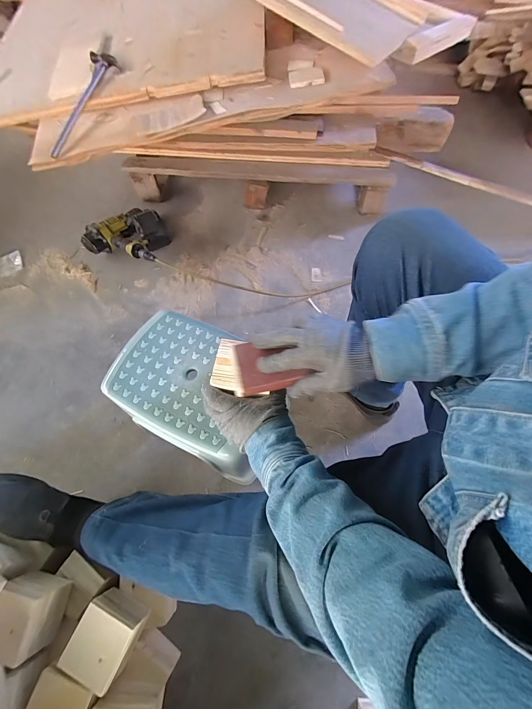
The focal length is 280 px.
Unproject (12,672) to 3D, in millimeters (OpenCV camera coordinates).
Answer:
(-431, 540, 477)

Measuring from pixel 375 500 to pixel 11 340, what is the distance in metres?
1.150

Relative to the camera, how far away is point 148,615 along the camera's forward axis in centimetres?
55.0

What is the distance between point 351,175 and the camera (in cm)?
98.4

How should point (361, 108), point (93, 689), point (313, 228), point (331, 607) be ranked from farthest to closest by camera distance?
point (313, 228) > point (361, 108) > point (93, 689) > point (331, 607)

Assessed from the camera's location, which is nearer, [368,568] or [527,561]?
[527,561]

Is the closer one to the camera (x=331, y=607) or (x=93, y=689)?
(x=331, y=607)

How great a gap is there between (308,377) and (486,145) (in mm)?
1562

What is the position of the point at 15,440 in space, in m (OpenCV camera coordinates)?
(-0.691, 0.238, 0.773)

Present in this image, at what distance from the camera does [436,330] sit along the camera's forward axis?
0.322 m

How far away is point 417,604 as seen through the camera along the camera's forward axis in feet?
0.653

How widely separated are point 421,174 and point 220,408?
1.128 meters

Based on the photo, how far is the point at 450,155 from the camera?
1.230 metres

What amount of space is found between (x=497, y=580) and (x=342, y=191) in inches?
47.92

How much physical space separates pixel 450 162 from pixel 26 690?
2033 mm

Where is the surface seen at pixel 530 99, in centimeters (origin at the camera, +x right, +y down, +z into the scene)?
(107.2, -103.4, 113.7)

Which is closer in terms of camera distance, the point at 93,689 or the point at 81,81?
the point at 93,689

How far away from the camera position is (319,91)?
0.744 m

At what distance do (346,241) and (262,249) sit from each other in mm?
324

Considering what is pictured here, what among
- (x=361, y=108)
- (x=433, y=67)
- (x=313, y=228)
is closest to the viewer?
(x=361, y=108)

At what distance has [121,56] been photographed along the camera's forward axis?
0.827 meters

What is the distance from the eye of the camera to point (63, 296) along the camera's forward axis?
98.8cm

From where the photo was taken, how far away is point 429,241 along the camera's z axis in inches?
15.87
